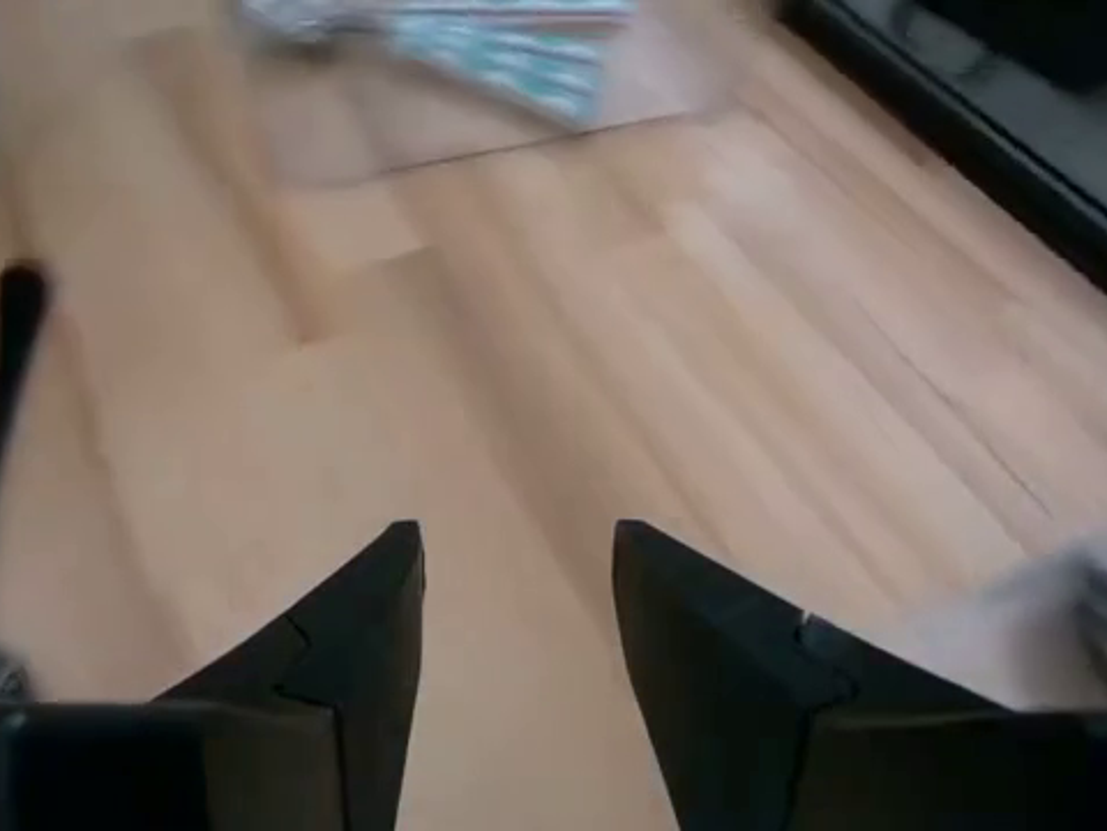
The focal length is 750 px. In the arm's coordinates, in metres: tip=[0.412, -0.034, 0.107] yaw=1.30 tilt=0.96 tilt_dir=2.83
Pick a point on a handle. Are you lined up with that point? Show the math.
Handle: at (19, 285)
Spot straight below the gripper: (472, 723)
Gap right in the picture ≈ -0.165 m
Gap up in the picture ≈ 0.147 m
Picture right, in the arm's axes = (cos(yaw), sin(yaw)) = (cos(1.30), sin(1.30)) = (0.267, 0.964)
Picture up, in the arm's axes = (-sin(yaw), cos(yaw)) = (-0.964, 0.267)
Move = gap right × picture right + gap up × picture up = -0.165 × (0.267, 0.964) + 0.147 × (-0.964, 0.267) = (-0.186, -0.120) m
Target = tip + move = (0.412, -0.034) + (-0.186, -0.120) = (0.226, -0.154) m
Distance to move = √((-0.186)² + (-0.120)²) = 0.221 m
Lined up (within 0.02 m)? 0.221 ≥ 0.02, so no
